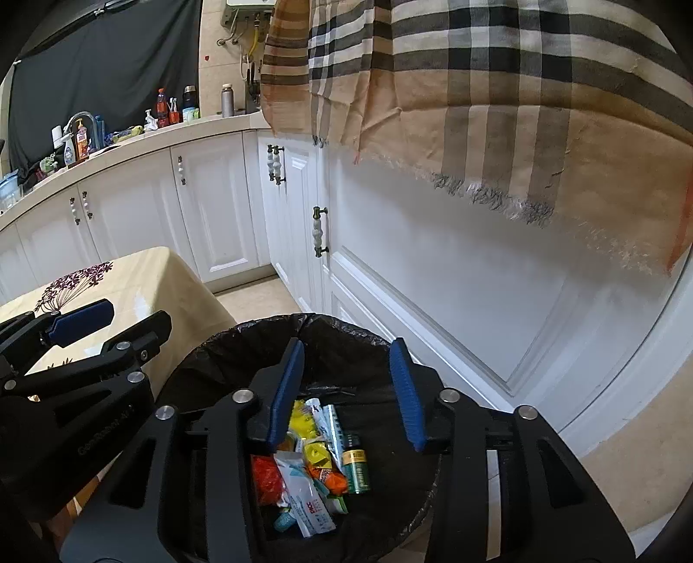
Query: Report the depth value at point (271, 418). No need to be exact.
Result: 7 cm
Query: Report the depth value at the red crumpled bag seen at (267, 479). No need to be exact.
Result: 21 cm
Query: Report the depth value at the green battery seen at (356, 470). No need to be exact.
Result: 22 cm
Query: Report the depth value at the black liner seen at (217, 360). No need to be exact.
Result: 27 cm
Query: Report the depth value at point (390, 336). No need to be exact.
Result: 48 cm
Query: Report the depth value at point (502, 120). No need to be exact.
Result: 14 cm
